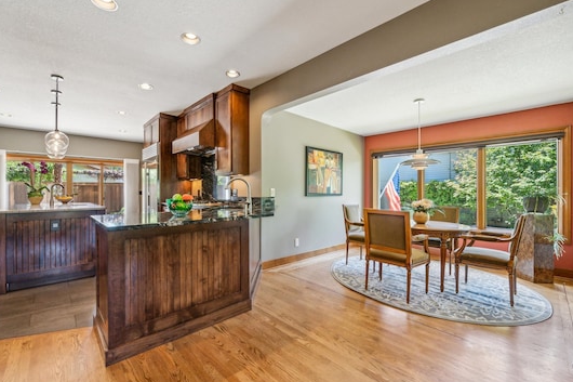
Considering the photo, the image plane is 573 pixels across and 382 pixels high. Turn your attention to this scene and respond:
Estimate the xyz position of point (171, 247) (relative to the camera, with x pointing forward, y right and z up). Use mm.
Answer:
(1989, -910, -441)

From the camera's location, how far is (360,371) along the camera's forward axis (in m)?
1.76

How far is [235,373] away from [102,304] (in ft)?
3.79

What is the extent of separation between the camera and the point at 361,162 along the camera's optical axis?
6099mm

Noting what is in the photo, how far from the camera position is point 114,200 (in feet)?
22.3

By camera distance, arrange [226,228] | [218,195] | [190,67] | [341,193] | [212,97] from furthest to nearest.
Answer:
[341,193]
[218,195]
[212,97]
[190,67]
[226,228]

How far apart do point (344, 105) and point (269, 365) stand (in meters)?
3.50

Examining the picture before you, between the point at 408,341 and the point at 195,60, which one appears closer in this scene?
the point at 408,341

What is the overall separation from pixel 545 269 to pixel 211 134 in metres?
4.72

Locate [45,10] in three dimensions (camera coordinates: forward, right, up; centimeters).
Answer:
(183, -180, 134)

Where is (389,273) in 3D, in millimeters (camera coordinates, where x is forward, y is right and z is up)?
(3857, 1420, -1160)

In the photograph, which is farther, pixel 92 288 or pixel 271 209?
pixel 271 209

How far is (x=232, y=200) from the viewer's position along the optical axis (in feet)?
12.5

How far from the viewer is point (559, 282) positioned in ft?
12.4

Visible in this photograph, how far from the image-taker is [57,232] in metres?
3.02

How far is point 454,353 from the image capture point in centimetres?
202

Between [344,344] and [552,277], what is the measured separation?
3374 mm

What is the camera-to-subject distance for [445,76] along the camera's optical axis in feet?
10.3

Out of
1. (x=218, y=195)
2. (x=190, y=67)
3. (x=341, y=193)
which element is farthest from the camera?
(x=341, y=193)

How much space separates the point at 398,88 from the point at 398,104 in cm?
63

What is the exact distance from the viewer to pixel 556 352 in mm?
2093

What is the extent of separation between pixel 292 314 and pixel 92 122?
5328mm

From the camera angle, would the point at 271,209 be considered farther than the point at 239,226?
Yes
